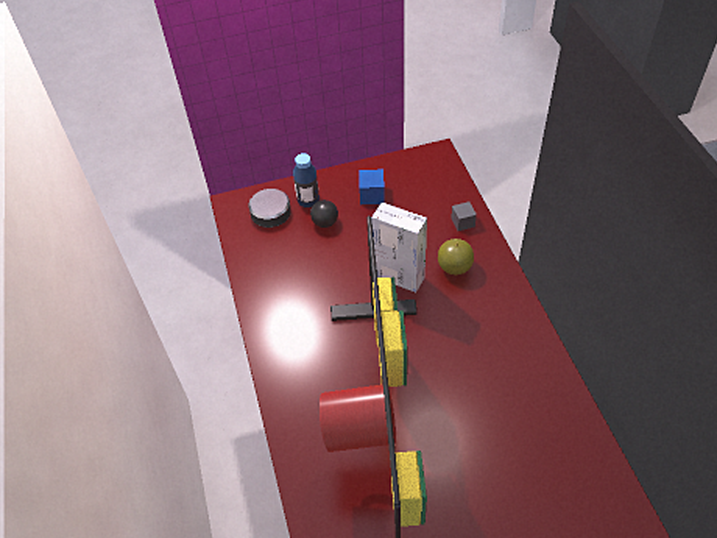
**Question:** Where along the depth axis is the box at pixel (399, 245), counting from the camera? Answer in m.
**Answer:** 1.35 m

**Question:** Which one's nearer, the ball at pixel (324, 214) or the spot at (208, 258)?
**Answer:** the ball at pixel (324, 214)

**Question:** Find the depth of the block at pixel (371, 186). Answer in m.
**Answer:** 1.55 m

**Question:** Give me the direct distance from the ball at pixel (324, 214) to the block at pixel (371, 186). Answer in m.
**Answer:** 0.12 m

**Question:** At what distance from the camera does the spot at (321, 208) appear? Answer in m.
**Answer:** 1.51 m

